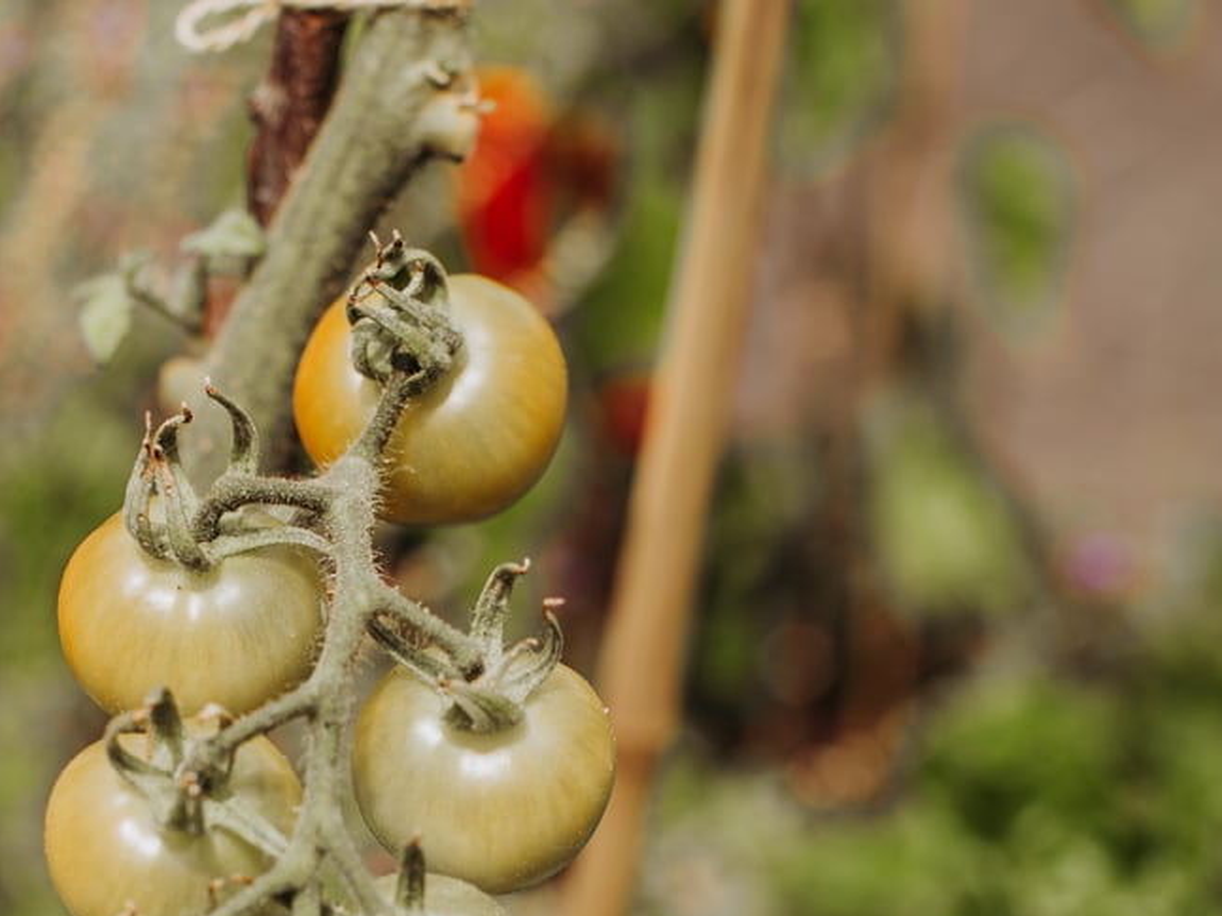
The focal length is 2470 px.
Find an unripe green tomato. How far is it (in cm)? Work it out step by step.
Pixel: (187, 624)
Edge pixels: (57, 616), (322, 631)
Apparent size = sqrt((322 - 57)**2 + (631 - 616)**2) = 265 px
Actual size ~ 3.0 cm
Distance = focal length * actual size / apparent size = 2470 * 3.0 / 265 = 28.0 cm
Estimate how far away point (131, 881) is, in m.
0.283
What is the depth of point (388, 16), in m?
0.313
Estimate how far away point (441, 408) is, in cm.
28.7
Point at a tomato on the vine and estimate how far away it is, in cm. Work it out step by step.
Pixel: (454, 416)
Edge pixels: (297, 427), (567, 393)
Apparent size = sqrt((567 - 297)**2 + (427 - 393)**2) = 272 px
Actual size ~ 3.2 cm
Distance = focal length * actual size / apparent size = 2470 * 3.2 / 272 = 29.1 cm
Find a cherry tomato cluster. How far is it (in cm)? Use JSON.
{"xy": [278, 820], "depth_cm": 29.2}
